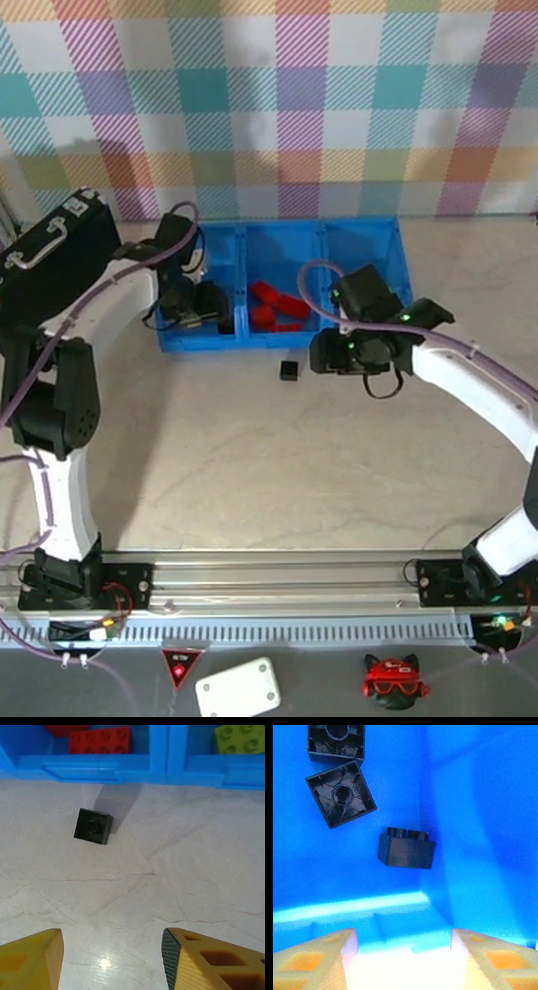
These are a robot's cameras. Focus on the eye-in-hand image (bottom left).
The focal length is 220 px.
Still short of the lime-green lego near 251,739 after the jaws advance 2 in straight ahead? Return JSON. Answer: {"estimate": true}
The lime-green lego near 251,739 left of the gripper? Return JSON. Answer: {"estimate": false}
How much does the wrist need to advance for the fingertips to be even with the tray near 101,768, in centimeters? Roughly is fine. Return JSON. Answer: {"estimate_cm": 13}
